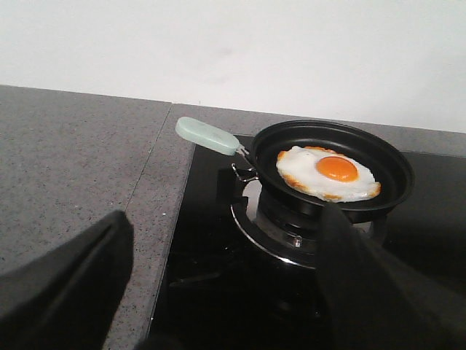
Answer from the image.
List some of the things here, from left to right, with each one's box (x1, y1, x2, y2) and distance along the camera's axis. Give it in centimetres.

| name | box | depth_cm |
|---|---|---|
| black frying pan | [176, 117, 414, 222] | 37.5 |
| fried egg | [277, 146, 381, 202] | 36.1 |

